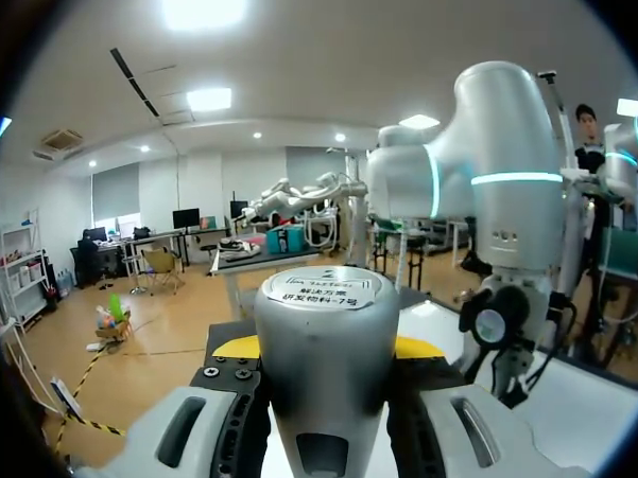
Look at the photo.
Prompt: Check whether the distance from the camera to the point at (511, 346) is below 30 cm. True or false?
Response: true

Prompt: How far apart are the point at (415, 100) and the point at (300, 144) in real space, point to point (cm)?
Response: 287

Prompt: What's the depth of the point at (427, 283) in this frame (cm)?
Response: 266

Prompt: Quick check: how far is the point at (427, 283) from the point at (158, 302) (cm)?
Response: 364

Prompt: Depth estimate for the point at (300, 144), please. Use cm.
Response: 490

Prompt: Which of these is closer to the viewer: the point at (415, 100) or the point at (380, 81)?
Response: point at (380, 81)

